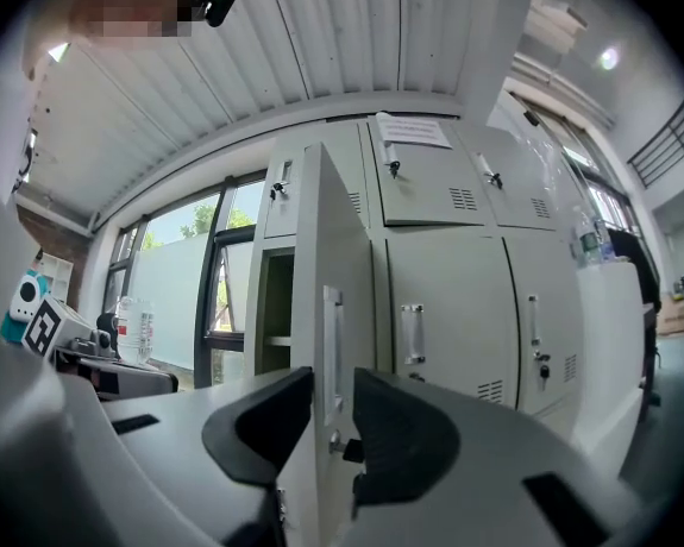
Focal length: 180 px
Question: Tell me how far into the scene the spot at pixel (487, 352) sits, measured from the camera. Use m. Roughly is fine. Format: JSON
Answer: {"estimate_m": 0.28}

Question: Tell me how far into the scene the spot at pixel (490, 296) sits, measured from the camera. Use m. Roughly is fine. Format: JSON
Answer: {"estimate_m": 0.31}

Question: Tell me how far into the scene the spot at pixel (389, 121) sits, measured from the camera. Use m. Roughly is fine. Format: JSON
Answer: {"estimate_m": 0.47}

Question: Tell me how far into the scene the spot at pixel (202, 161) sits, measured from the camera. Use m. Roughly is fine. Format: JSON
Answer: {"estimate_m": 1.27}

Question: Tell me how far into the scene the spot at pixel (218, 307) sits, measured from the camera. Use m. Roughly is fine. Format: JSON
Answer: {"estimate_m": 1.27}

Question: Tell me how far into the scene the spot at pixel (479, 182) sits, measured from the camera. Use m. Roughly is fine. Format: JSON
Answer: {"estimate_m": 0.39}

